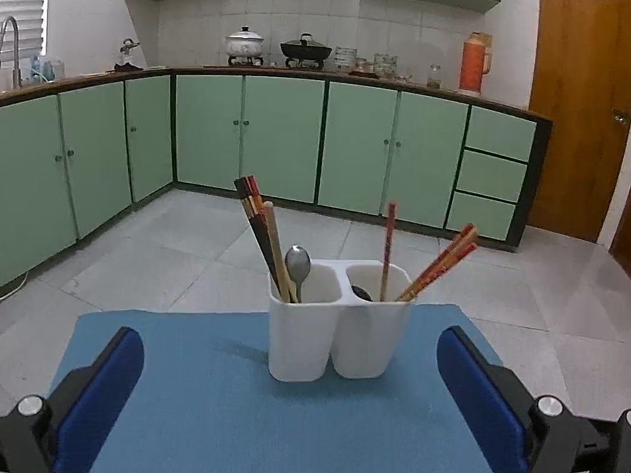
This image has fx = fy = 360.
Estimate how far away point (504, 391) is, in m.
0.077
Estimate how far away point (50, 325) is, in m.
1.051
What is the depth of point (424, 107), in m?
1.624
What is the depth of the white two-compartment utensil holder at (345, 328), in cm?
36.8
